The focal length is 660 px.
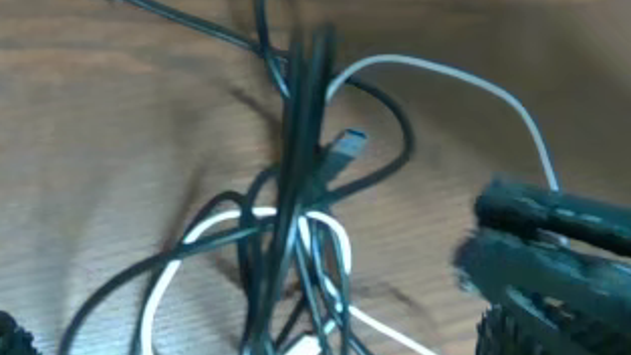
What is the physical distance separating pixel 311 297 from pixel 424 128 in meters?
0.110

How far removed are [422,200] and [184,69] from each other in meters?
0.145

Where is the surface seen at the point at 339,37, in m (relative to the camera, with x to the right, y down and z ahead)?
(0.012, -0.074, 0.345)

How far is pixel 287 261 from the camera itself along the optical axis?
0.327 metres

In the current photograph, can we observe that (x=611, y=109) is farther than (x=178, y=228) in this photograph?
Yes

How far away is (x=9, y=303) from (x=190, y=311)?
81mm

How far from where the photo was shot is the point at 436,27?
0.368 metres

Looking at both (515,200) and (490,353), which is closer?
(490,353)

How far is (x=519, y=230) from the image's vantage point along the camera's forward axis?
0.566 feet

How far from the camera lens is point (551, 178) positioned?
394mm

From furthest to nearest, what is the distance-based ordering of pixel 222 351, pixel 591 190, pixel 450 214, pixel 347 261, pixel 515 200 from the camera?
pixel 591 190, pixel 450 214, pixel 347 261, pixel 222 351, pixel 515 200

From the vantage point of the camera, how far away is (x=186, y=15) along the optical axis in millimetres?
311

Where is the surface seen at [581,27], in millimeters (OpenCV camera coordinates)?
(161, -92, 408)

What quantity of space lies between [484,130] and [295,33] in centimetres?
12.3

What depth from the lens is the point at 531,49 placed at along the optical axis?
0.393 m

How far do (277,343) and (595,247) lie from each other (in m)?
0.191

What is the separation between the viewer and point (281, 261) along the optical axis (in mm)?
325

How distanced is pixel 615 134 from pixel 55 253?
329 mm

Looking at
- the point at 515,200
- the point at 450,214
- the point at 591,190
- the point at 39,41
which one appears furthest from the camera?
the point at 591,190

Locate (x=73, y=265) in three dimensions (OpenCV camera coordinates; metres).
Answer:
(-0.109, 0.039, 0.290)

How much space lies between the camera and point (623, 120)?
16.44 inches

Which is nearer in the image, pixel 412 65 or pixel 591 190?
pixel 412 65

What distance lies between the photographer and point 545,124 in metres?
0.394
